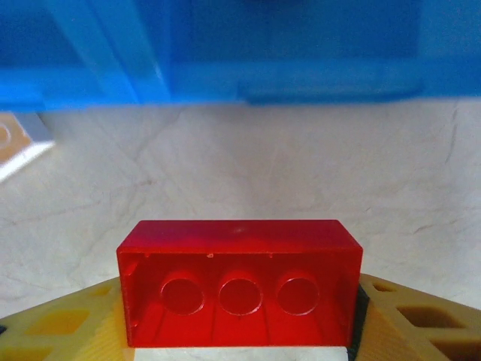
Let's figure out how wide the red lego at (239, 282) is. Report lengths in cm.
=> About 3.5 cm.
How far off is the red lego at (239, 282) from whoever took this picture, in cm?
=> 7.8 cm or so.
